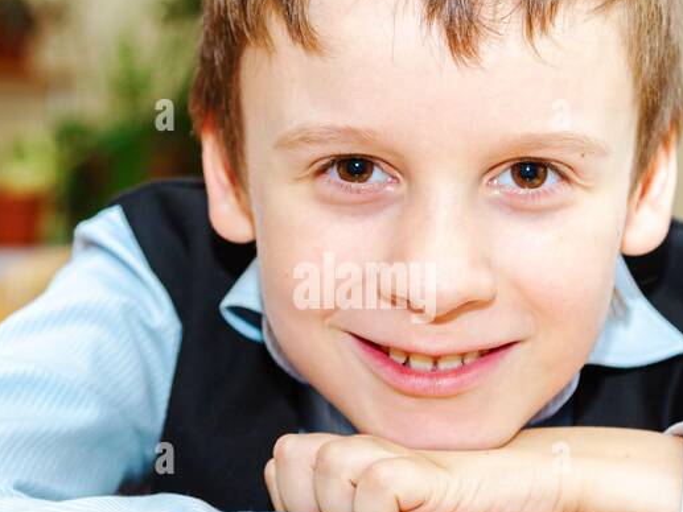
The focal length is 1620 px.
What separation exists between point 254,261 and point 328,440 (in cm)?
28

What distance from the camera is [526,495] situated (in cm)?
73

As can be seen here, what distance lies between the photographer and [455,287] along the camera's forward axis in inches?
29.0

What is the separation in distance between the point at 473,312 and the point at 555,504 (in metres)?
0.10

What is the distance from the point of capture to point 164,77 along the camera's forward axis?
4.70m

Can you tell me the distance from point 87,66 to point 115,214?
465cm

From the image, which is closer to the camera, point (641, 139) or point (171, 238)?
point (641, 139)

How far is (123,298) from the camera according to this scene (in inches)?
40.8

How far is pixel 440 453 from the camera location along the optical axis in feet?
2.51

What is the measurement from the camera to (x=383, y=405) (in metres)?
0.82

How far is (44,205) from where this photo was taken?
4819 millimetres

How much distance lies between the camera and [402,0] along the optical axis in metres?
0.75

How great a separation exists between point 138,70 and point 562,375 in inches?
165

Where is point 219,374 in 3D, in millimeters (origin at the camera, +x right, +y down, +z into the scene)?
(-79, 77, 1051)

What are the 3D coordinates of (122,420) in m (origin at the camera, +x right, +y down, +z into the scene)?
(-0.14, 0.10, 1.00)

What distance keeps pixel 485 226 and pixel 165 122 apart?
0.64 metres

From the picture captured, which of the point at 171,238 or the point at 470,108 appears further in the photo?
the point at 171,238

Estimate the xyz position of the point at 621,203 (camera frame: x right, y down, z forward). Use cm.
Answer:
(14, -3, 82)

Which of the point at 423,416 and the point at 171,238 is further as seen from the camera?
the point at 171,238

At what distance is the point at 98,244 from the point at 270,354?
136 mm

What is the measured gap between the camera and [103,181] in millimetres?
4427
